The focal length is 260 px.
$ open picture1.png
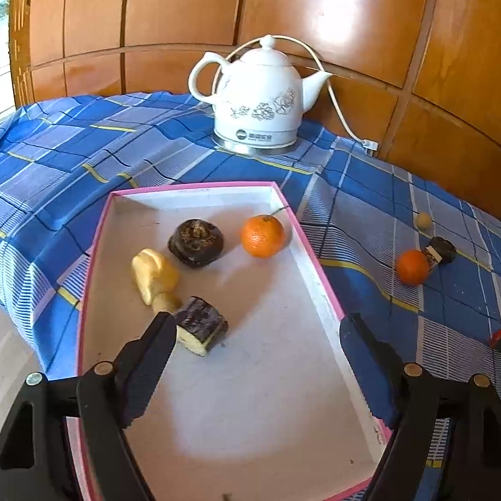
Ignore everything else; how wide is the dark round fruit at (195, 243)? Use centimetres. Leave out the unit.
4.6
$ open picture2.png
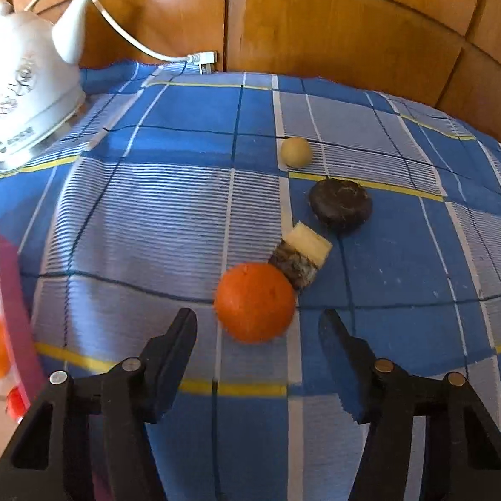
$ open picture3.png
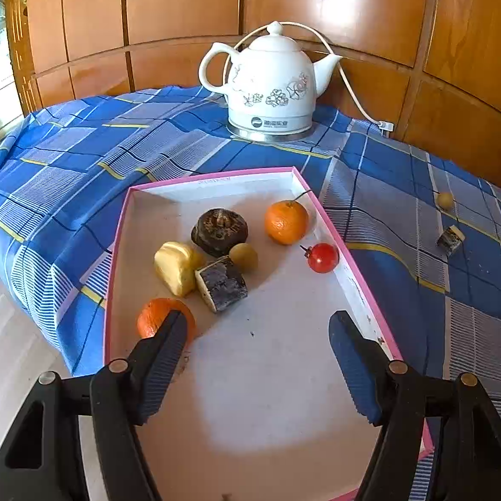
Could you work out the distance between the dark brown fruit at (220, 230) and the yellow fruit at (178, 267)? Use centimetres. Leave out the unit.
5.3
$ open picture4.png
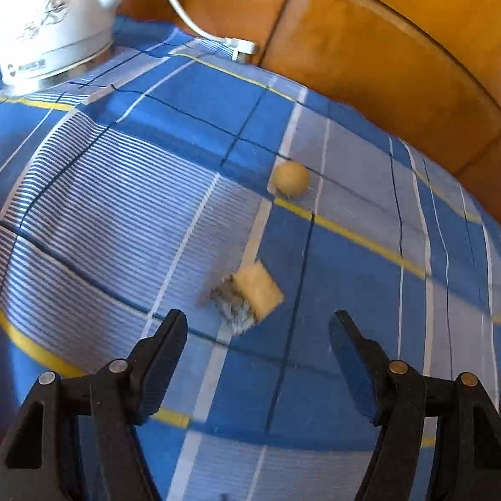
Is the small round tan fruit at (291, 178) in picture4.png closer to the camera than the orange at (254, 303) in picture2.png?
No.
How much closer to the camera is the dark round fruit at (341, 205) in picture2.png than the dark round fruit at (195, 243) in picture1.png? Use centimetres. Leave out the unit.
5.1
